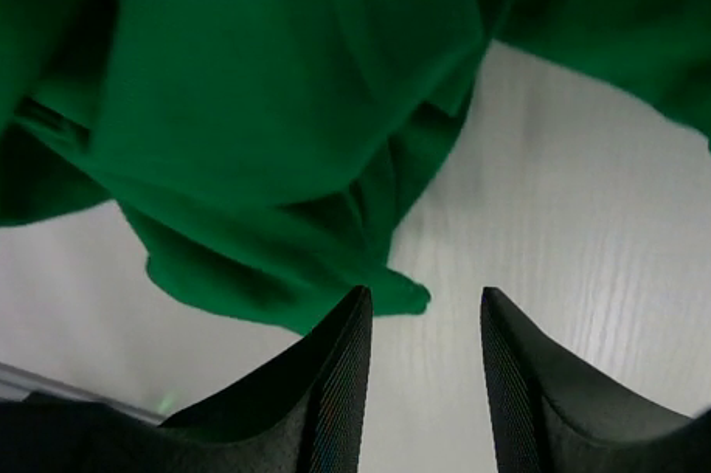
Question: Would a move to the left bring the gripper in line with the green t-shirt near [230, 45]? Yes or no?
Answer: Yes.

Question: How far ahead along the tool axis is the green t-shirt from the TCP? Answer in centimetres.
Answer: 1.4

